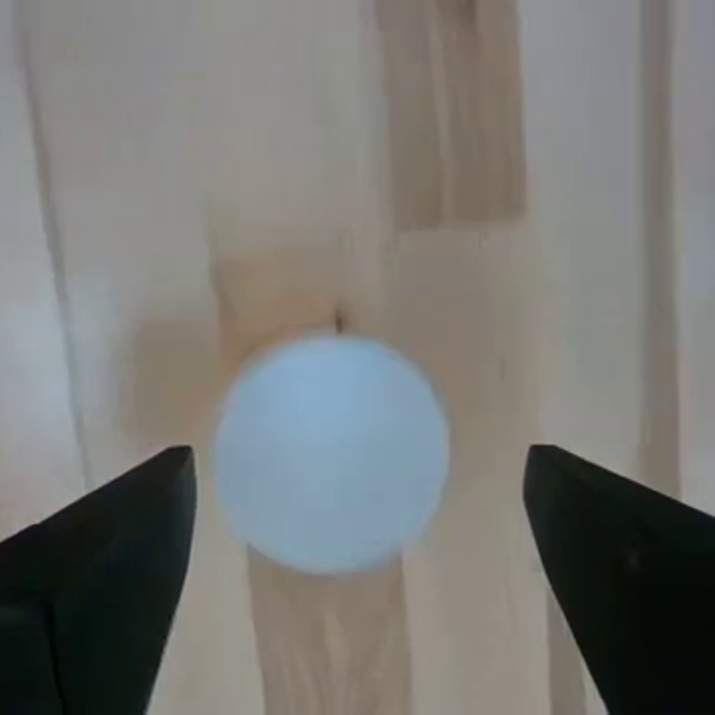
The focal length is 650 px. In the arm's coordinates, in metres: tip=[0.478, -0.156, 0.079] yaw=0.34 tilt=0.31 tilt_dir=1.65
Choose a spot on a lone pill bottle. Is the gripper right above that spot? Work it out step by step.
Lone pill bottle: at (330, 455)
Where the gripper would land: (358, 462)
Gap right in the picture ≈ -0.005 m
Gap up in the picture ≈ 0.001 m
Picture right, in the arm's axes = (cos(yaw), sin(yaw)) = (cos(0.34), sin(0.34)) = (0.943, 0.333)
Picture up, in the arm's axes = (-sin(yaw), cos(yaw)) = (-0.333, 0.943)
Move = gap right × picture right + gap up × picture up = -0.005 × (0.943, 0.333) + 0.001 × (-0.333, 0.943) = (-0.005, -0.001) m
Target = tip + move = (0.478, -0.156) + (-0.005, -0.001) = (0.473, -0.157) m
Distance to move = √((-0.005)² + (-0.001)²) = 0.005 m
Lined up (within 0.02 m)? 0.005 < 0.02, so yes
